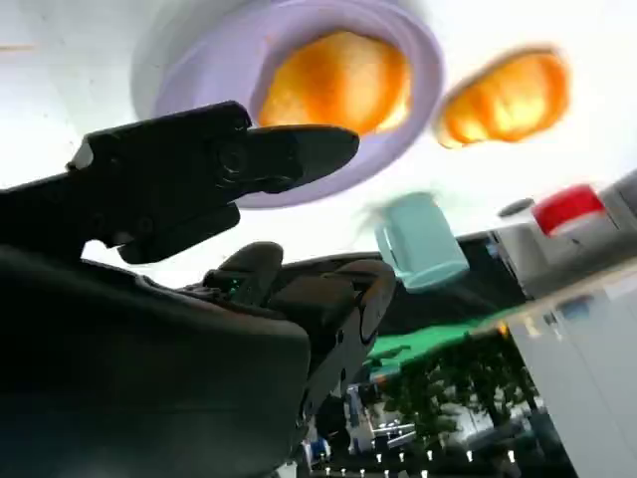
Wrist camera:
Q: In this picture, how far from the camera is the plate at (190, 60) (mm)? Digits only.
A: 197
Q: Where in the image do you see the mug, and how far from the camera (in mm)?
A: (420, 240), 459mm
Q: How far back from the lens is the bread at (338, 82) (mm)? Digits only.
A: 234
